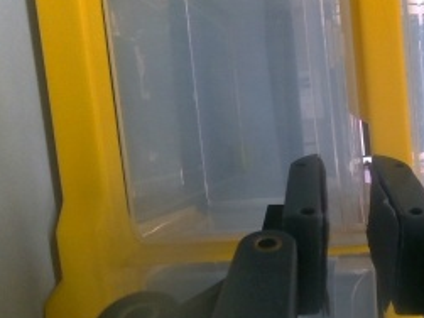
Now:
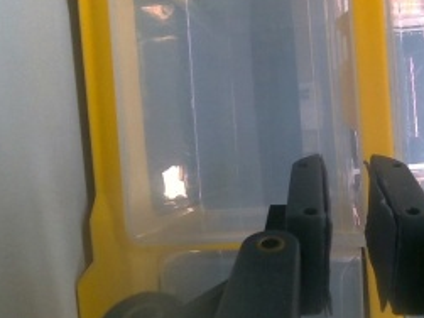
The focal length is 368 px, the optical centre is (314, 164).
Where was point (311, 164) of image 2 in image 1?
[309, 164]
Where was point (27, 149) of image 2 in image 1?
out of view
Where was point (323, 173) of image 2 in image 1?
[321, 172]
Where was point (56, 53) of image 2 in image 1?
out of view
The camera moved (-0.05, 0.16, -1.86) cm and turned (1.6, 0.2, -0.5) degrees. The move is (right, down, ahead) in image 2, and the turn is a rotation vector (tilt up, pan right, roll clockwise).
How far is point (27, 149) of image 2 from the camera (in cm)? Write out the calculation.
Match in image 1: out of view, so can't triangulate
Estimated depth: about 9.5 cm
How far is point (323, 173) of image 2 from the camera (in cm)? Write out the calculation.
Match in image 1: (321, 172)
Lens distortion: small
Without the rotation = (321, 172) rotated by (-1.6, -0.2, 0.5) degrees = (320, 182)
Disparity in y = 182 - 173 = 9 px, too small to triangulate
Estimated depth: about 10.2 cm
